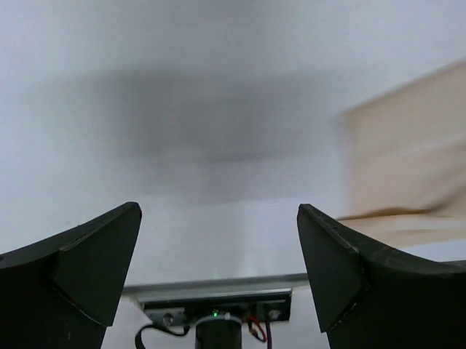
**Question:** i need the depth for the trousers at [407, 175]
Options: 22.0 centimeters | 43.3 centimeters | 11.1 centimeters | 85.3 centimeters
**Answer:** 22.0 centimeters

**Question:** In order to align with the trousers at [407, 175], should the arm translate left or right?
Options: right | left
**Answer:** right

